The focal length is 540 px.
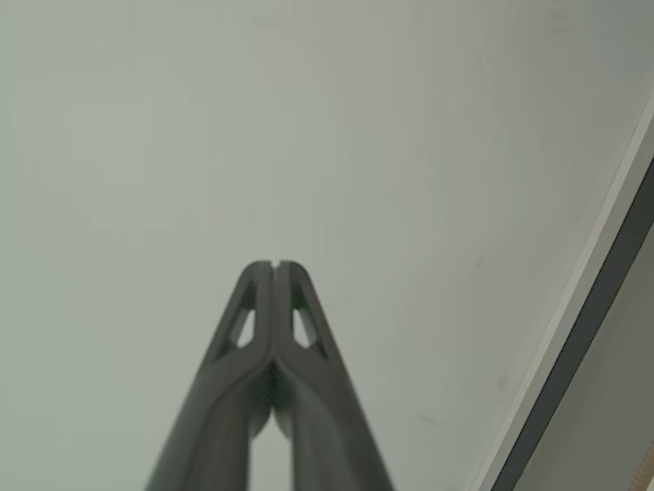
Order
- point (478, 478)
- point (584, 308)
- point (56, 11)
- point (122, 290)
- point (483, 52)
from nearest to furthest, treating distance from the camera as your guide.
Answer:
point (56, 11)
point (483, 52)
point (122, 290)
point (584, 308)
point (478, 478)

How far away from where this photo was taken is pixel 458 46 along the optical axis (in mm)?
526

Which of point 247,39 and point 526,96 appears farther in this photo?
point 526,96

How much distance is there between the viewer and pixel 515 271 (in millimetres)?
680

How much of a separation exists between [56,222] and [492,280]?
1.719 ft

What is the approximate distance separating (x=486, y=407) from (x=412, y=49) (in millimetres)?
540

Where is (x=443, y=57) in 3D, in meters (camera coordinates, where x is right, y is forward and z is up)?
(0.112, 0.528, 0.185)

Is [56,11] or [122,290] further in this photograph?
[122,290]

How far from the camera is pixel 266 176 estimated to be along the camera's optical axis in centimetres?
56.8

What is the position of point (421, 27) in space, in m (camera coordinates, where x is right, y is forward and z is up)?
(0.088, 0.510, 0.207)

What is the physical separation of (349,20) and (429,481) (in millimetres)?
729

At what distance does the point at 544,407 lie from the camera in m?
0.809

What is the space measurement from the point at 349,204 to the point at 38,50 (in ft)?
1.143

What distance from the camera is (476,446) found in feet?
2.803

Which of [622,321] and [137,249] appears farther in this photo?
[622,321]

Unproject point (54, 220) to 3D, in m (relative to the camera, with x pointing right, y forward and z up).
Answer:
(-0.302, 0.561, 0.028)

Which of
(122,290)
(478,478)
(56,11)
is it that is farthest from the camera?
(478,478)

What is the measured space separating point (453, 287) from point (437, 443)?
0.299 m

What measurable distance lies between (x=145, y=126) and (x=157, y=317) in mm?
245

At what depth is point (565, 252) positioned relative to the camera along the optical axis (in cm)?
67.4

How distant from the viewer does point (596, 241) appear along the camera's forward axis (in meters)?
0.657

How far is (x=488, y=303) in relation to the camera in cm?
70.1

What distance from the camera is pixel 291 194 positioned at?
583mm
